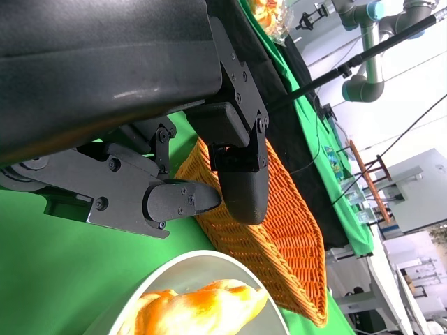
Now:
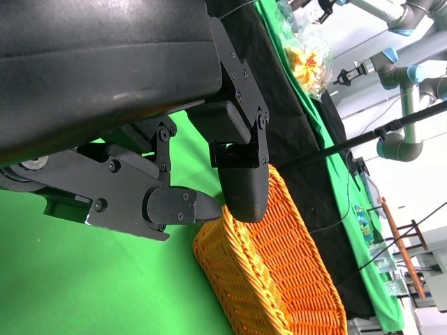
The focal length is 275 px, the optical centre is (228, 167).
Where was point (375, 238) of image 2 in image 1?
[345, 175]
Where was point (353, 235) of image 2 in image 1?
[324, 173]
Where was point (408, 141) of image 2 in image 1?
[371, 81]
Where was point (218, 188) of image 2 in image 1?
[191, 131]
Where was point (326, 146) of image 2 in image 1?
[293, 89]
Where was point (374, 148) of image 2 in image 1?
[340, 91]
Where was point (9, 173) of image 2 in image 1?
on the gripper
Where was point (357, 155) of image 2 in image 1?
[324, 102]
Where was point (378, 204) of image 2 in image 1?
[346, 146]
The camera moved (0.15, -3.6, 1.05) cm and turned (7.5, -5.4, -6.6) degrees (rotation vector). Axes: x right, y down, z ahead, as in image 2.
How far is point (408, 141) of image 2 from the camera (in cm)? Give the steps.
Same point in image 1: (371, 81)
Lens distortion: small
Without the rotation = (371, 81) rotated by (-7.5, 5.4, 6.6) degrees = (408, 134)
Parallax in y = 134 - 141 = -7 px, too small to triangulate
Depth by eye: about 122.8 cm
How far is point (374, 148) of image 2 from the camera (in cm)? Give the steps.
Same point in image 1: (340, 91)
Lens distortion: small
Without the rotation = (340, 91) rotated by (-7.5, 5.4, 6.6) degrees = (374, 141)
Parallax in y = 141 - 148 = -7 px, too small to triangulate
Depth by eye: about 166.7 cm
